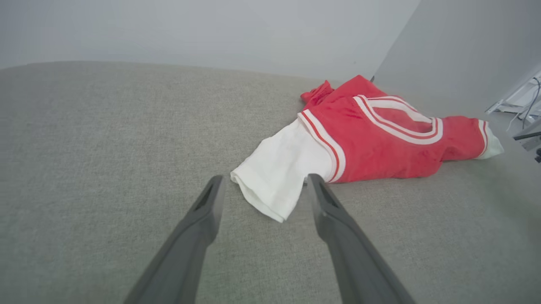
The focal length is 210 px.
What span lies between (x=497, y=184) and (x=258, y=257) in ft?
1.36

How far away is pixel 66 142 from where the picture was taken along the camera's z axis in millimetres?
212

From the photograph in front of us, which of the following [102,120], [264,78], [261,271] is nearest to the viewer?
[261,271]

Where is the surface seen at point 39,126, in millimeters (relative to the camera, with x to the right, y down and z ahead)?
(-256, -21, 221)

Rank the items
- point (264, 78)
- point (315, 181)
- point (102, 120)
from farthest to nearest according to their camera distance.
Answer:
point (264, 78) > point (102, 120) > point (315, 181)

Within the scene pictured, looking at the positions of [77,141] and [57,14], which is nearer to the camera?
[77,141]

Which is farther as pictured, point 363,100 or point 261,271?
point 363,100

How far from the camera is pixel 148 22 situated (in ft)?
1.46

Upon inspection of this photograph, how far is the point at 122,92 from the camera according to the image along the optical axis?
27.8cm

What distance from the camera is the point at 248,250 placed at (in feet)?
0.59

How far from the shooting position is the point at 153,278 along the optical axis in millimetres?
57

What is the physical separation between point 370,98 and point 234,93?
19.6 centimetres

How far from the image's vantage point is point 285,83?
0.38 meters

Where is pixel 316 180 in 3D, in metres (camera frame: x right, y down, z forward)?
(0.022, 0.017, 0.098)

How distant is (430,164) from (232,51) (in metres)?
0.49

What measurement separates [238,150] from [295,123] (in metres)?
0.08

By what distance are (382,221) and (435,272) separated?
0.07m

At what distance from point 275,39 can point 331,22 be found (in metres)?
0.16

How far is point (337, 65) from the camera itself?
0.66 meters

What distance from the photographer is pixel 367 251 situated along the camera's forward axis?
6.4cm

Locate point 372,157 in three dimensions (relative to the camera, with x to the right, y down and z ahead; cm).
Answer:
(11.7, 1.4, 23.6)

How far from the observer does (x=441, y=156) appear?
0.27 m

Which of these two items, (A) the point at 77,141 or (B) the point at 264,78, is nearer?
(A) the point at 77,141
